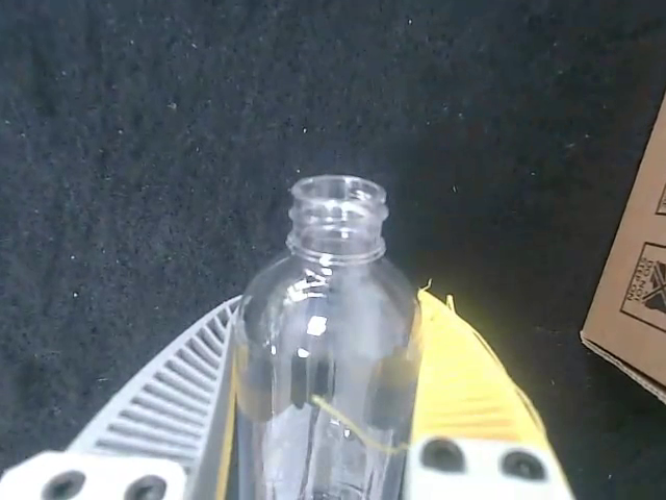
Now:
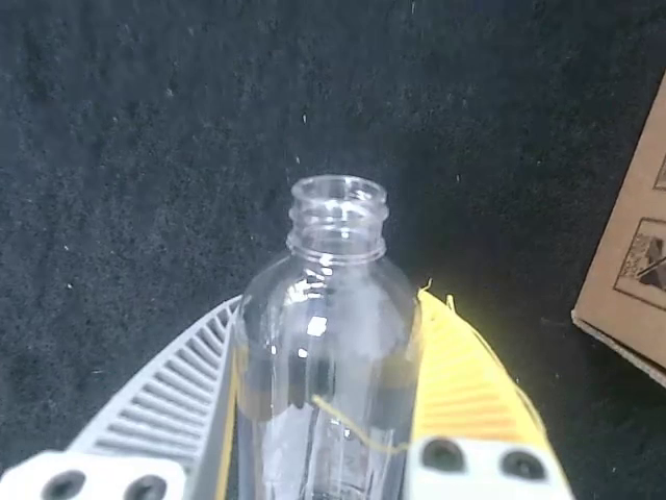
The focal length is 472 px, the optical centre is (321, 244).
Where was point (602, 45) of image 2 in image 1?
[594, 58]
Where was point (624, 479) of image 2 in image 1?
[622, 485]
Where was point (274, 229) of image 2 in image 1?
[275, 240]
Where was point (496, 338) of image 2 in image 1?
[494, 345]
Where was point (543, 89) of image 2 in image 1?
[538, 101]
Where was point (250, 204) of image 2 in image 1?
[251, 214]
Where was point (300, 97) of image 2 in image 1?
[300, 110]
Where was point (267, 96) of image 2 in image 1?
[269, 109]
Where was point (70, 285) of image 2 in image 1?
[75, 294]
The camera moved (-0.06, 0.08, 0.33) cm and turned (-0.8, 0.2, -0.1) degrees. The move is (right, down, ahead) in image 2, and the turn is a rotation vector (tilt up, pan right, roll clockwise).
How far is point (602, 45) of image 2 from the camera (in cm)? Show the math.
Same point in image 1: (594, 58)
Lens distortion: small
Without the rotation = (594, 58) rotated by (0.8, -0.2, 0.1) degrees = (594, 51)
Parallax in x = 594 - 602 = -8 px, too small to triangulate
Depth by eye ≈ 14.7 cm
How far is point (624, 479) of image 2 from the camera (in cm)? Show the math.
Same point in image 1: (622, 485)
Lens distortion: small
Without the rotation = (622, 485) rotated by (0.8, -0.2, 0.1) degrees = (617, 477)
Parallax in x = 617 - 624 = -7 px, too small to triangulate
Depth by eye ≈ 17.0 cm
